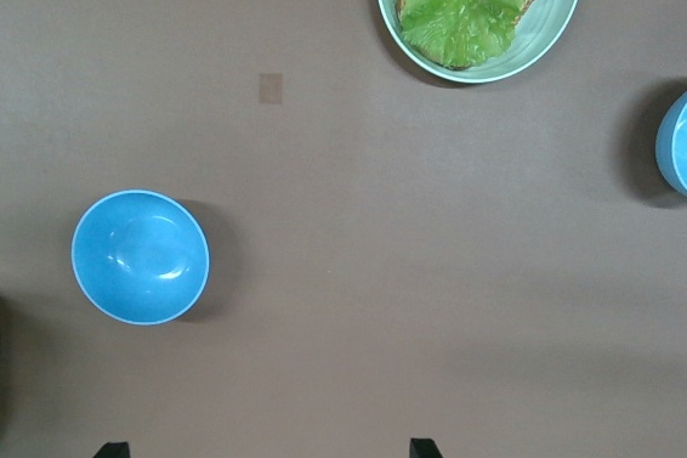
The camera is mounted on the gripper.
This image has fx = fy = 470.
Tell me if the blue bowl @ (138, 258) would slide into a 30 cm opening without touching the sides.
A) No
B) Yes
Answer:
B
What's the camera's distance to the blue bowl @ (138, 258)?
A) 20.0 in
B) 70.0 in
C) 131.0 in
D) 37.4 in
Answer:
A
